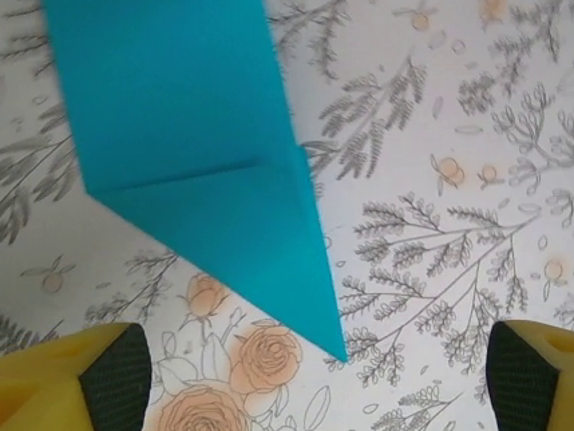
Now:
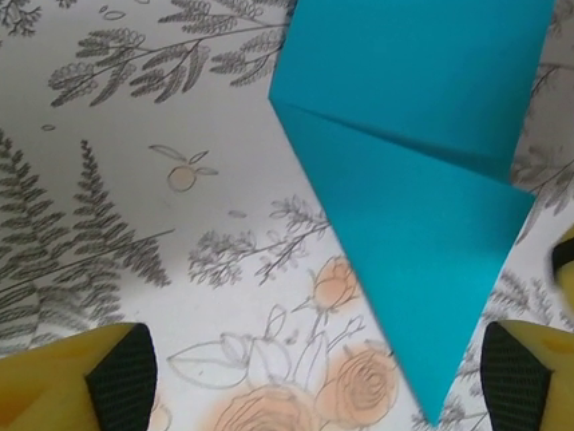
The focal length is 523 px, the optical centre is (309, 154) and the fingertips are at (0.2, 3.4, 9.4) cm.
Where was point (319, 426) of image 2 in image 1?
[241, 400]
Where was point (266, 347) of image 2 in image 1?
[171, 363]
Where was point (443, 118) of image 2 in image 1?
[222, 137]
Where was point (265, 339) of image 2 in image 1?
[167, 358]
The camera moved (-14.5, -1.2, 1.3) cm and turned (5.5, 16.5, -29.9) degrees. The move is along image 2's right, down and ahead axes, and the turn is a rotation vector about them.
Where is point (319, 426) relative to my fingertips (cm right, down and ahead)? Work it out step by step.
In image 1: (241, 400)
Lens distortion: small
With the camera's turn undone = (241, 400) rotated by (-5.5, -16.5, 29.9) degrees = (-79, 375)
Disparity in x = -79 - 319 = -398 px
Pixels from centre = -79 - 309 = -388 px
Depth = (focal length * move right - pixels from centre * move ahead) / disparity = (523 * (-14.5) - (-388) * 1.3) / (-398) = (-7583.5 - (-504.4)) / (-398) = -7079.1 / (-398) = 17.8 cm
Right of the camera = (x - centre x) * depth / focal length = (319 - 309) * 17.8 / 523 = 0.3 cm
Down from the camera = (y - centre y) * depth / focal length = (426 - 154) * 17.8 / 523 = 9.3 cm
Offset = (right, down, depth) - fingertips = (0.3, 9.3, 17.8) - (0.2, 3.4, 9.4) = (0.1, 5.9, 8.4) cm
Is that point where the fingertips would close? no
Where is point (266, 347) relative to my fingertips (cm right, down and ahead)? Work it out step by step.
In image 1: (171, 363)
Lens distortion: small
With the camera's turn undone = (171, 363) rotated by (-5.5, -16.5, 29.9) degrees = (-137, 299)
Disparity in x = -137 - 266 = -403 px
Pixels from centre = -137 - 309 = -446 px
Depth = (focal length * move right - pixels from centre * move ahead) / disparity = (523 * (-14.5) - (-446) * 1.3) / (-403) = (-7583.5 - (-579.8)) / (-403) = -7003.7 / (-403) = 17.4 cm
Right of the camera = (x - centre x) * depth / focal length = (266 - 309) * 17.4 / 523 = -1.4 cm
Down from the camera = (y - centre y) * depth / focal length = (347 - 154) * 17.4 / 523 = 6.4 cm
Offset = (right, down, depth) - fingertips = (-1.4, 6.4, 17.4) - (0.2, 3.4, 9.4) = (-1.6, 3.0, 8.0) cm
Is that point where the fingertips would close? no
